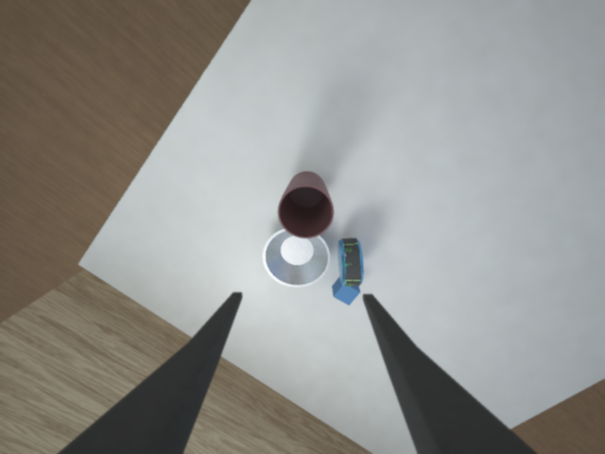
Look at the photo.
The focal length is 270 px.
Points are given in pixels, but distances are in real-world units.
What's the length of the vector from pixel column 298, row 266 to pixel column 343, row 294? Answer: approx. 10.2 centimeters
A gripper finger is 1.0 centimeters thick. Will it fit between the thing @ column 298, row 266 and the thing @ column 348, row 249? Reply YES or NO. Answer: YES
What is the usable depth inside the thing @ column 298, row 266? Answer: approx. 3.2 centimeters
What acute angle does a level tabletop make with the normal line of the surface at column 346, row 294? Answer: approx. 90 deg
